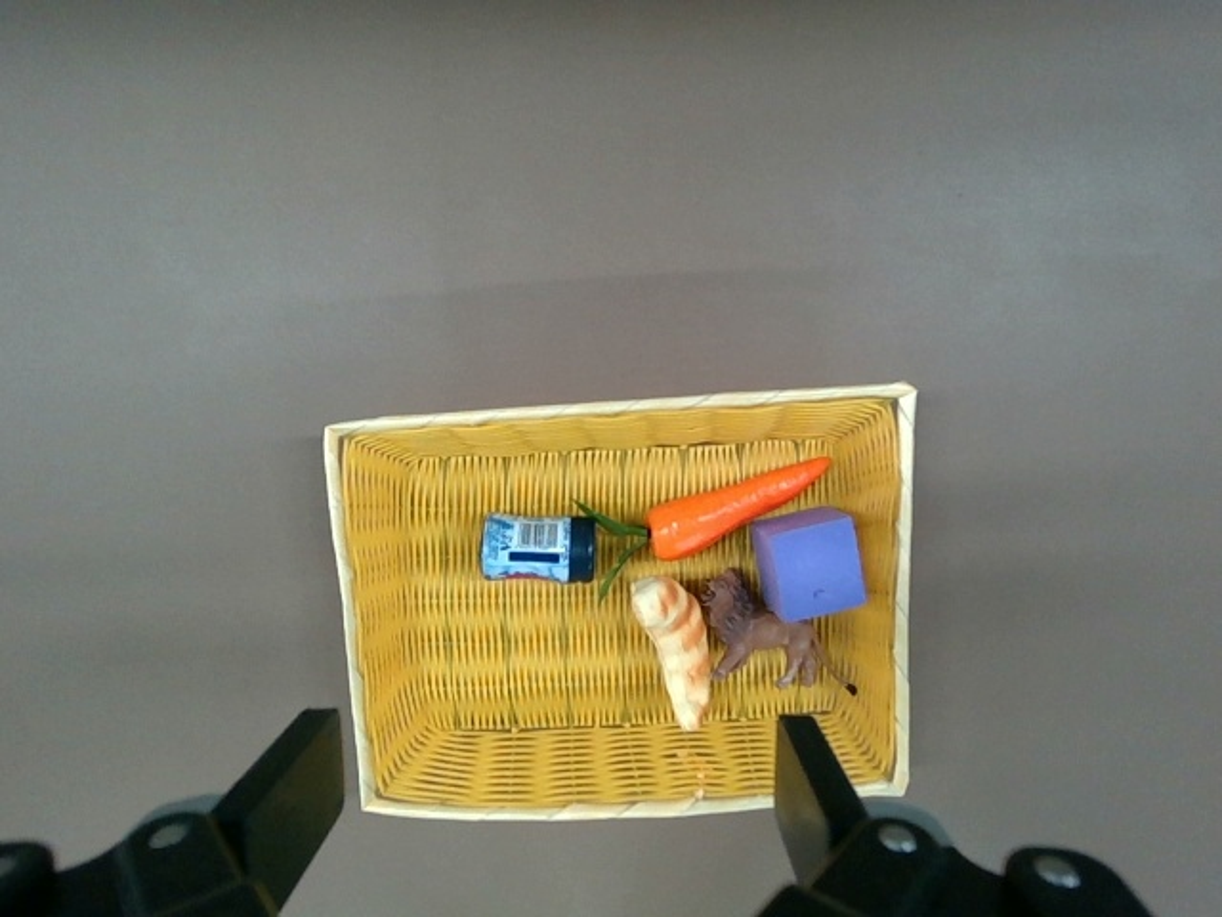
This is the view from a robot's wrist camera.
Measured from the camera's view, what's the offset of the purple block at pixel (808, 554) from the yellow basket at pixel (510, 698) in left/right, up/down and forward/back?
Right 207 millimeters, up 117 millimeters and back 70 millimeters.
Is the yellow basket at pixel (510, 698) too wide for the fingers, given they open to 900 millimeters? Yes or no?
No.
